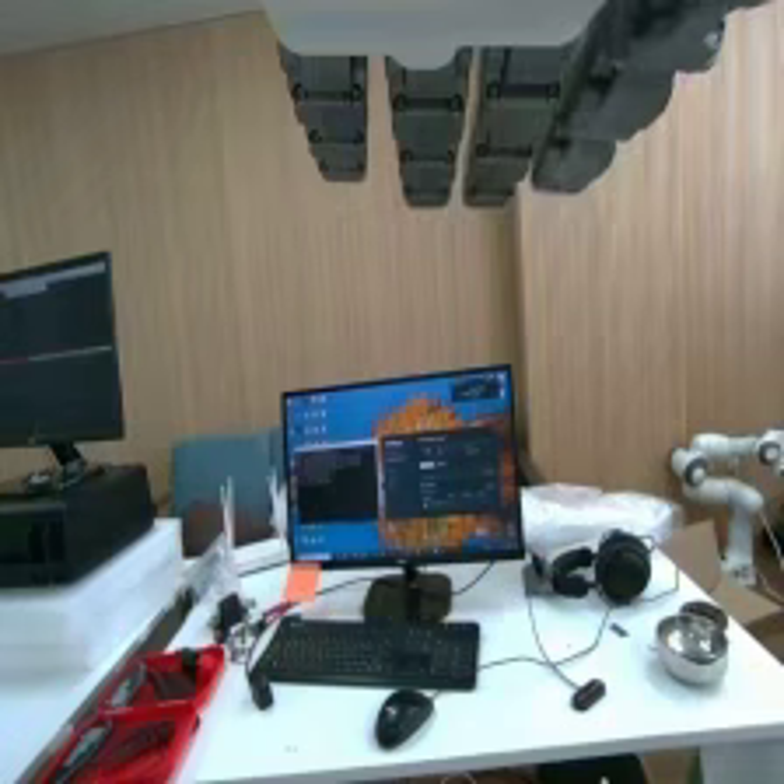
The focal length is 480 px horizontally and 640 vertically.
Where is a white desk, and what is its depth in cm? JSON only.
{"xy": [544, 708], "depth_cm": 79.2}
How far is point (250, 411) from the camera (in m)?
2.82
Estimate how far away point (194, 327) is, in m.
2.79
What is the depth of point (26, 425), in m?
1.19
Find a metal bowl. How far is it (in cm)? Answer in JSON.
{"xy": [694, 649], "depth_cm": 80.2}
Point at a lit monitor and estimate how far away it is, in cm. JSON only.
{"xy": [404, 474], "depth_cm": 110.5}
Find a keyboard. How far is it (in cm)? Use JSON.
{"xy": [369, 652], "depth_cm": 95.4}
